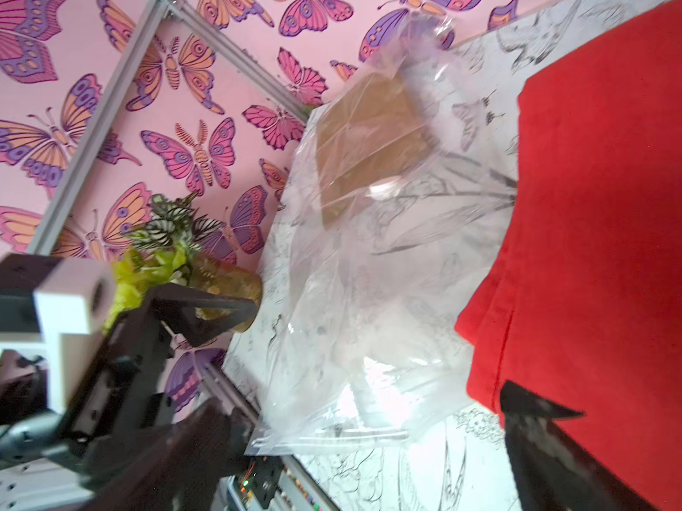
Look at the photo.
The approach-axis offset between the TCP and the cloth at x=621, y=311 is 2.6 inches.
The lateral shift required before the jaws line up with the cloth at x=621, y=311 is 5.6 inches to the right.
